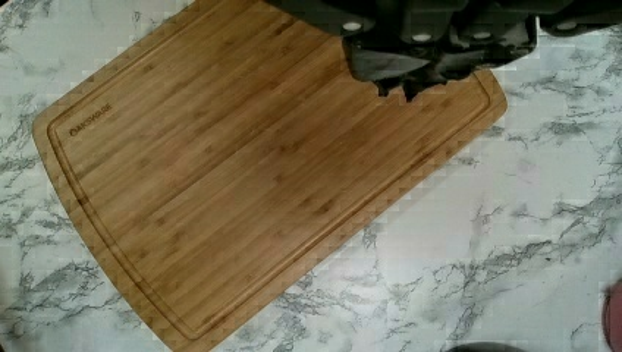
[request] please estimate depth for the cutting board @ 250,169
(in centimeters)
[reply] 44.4 centimeters
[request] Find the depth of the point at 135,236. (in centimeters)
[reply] 43.8 centimeters
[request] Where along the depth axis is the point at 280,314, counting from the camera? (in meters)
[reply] 0.432 meters
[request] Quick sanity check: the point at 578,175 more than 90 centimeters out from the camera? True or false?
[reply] false
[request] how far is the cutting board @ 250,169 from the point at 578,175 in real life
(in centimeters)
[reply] 32.4 centimeters
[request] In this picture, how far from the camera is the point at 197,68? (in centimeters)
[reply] 46.7 centimeters
